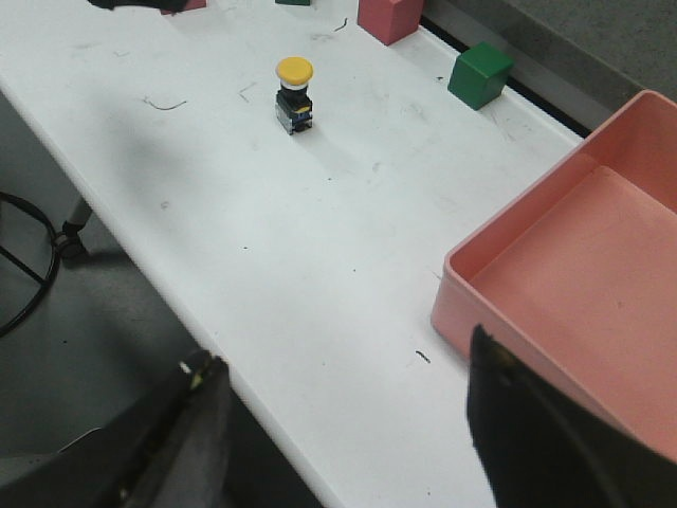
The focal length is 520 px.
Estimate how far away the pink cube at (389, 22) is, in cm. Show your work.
Physical span ≈ 7.9 cm
Opposite edges: (358, 22), (418, 22)
Span in the image = 418 − 358 = 60 px
Distance = focal length × physical span / span in the image = 520 × 7.9 / 60 = 68.5 cm
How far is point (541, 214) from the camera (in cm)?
52.3
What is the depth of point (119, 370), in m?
1.218
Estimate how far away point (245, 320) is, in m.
0.456
